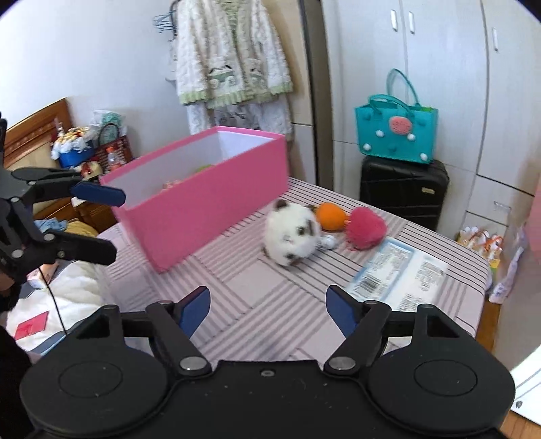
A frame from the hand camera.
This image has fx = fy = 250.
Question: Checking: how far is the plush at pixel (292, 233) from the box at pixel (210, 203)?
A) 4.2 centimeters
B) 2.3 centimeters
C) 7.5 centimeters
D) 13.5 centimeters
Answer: D

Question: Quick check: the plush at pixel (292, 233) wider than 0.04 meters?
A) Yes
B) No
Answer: A

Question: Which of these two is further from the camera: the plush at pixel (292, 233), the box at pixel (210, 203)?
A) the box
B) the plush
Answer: A

